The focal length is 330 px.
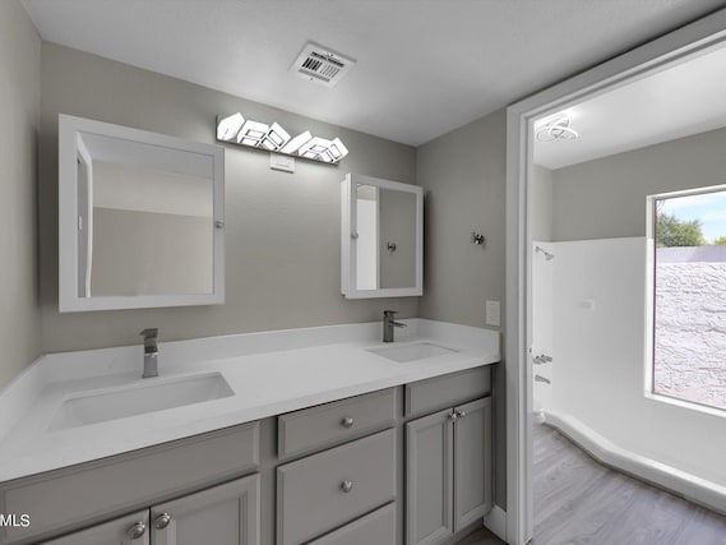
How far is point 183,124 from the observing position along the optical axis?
1440 millimetres

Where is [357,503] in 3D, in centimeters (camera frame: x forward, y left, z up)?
(125, 2, -87)

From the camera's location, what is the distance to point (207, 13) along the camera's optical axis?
1.08m

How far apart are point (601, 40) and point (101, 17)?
179 centimetres

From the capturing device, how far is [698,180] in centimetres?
235

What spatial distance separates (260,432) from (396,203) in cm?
147

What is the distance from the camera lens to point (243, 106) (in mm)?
1589

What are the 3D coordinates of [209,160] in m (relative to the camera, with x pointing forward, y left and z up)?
(1.43, 0.68, 0.50)

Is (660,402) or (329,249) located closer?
(329,249)

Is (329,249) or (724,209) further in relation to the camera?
(724,209)

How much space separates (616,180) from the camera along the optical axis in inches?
109

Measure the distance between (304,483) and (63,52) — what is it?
1809 millimetres

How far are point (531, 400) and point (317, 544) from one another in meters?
1.18

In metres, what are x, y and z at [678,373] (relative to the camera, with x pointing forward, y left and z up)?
(2.56, -2.32, -0.74)

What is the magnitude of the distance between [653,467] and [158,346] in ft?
9.57

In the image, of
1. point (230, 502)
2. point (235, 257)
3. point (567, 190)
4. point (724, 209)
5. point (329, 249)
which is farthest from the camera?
point (567, 190)

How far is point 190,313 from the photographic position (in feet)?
4.77

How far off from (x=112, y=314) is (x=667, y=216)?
3.61 meters

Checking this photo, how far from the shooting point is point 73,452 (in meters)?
0.76

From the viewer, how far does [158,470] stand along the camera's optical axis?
877mm

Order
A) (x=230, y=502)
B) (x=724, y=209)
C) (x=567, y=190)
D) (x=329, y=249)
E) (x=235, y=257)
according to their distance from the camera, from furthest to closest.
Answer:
(x=567, y=190) → (x=724, y=209) → (x=329, y=249) → (x=235, y=257) → (x=230, y=502)

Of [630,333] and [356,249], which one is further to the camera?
[630,333]

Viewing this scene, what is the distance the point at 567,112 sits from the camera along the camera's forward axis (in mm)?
2094
